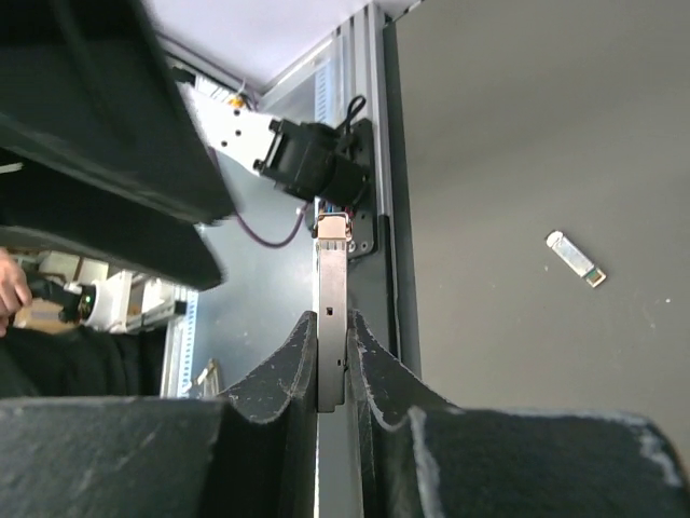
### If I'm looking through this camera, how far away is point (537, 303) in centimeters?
38

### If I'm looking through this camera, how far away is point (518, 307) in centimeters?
39

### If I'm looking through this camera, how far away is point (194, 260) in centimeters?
17

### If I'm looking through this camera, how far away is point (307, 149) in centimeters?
47

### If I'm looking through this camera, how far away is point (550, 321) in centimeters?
37

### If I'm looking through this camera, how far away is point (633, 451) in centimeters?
3

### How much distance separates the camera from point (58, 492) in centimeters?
3

